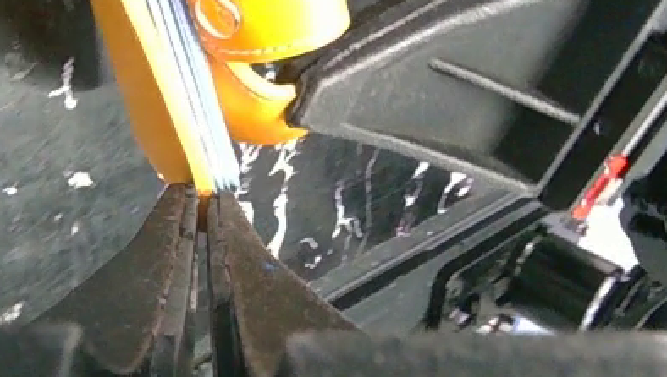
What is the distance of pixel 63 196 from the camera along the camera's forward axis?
0.741ft

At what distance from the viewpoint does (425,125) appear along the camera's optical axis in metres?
0.192

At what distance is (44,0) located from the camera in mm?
191

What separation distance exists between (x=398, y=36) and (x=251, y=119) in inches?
1.52

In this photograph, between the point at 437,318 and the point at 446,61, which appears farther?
the point at 437,318

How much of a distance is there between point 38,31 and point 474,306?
374mm

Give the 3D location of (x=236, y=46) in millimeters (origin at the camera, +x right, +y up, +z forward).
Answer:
(-20, 29, 145)

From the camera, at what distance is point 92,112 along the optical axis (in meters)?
0.220

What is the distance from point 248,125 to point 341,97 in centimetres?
2.2

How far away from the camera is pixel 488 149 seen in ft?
0.686

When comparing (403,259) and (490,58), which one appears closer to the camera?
(490,58)

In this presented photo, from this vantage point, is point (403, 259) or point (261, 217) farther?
point (403, 259)

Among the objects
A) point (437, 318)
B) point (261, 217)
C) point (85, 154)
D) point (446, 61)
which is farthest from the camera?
point (437, 318)

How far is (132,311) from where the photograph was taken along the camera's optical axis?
8.4cm

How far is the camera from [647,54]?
196 mm

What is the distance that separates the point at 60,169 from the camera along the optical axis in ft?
0.723

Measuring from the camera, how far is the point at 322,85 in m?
0.163

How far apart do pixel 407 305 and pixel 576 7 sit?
0.945ft

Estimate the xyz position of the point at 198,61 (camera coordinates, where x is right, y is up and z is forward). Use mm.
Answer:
(-28, 27, 150)

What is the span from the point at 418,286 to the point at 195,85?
0.329m

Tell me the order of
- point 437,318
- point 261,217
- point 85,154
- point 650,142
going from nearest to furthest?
point 650,142, point 85,154, point 261,217, point 437,318

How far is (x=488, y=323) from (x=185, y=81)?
16.93 inches

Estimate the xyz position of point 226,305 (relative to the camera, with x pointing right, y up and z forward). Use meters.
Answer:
(-0.013, -0.014, 0.088)
